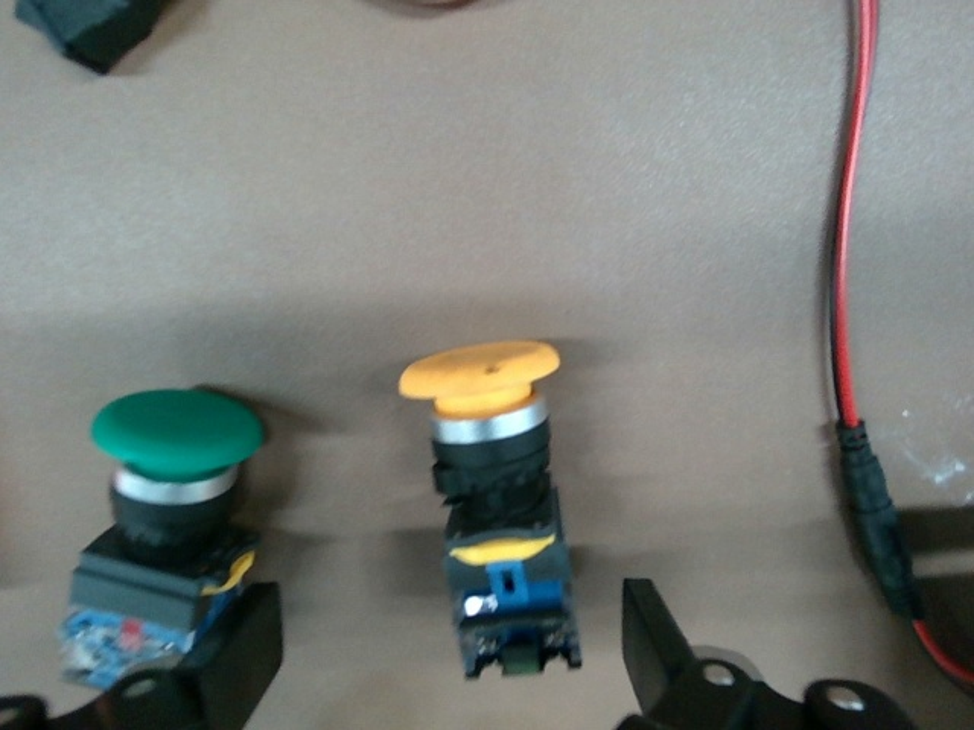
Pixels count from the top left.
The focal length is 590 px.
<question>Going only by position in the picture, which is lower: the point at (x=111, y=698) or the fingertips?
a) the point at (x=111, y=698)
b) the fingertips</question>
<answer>a) the point at (x=111, y=698)</answer>
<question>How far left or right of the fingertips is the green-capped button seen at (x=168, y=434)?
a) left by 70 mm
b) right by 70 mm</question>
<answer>a) left by 70 mm</answer>
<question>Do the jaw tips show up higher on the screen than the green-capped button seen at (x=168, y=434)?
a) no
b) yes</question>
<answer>a) no</answer>
